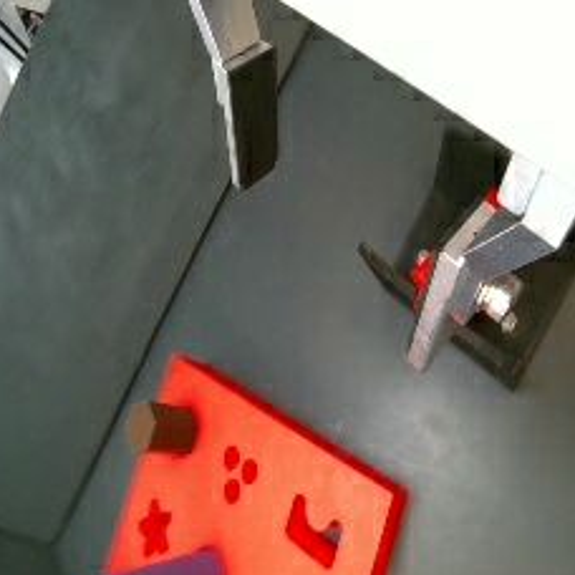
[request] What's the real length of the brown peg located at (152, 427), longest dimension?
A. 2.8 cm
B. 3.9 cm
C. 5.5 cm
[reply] C
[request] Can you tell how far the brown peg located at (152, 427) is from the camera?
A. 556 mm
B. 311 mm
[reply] B
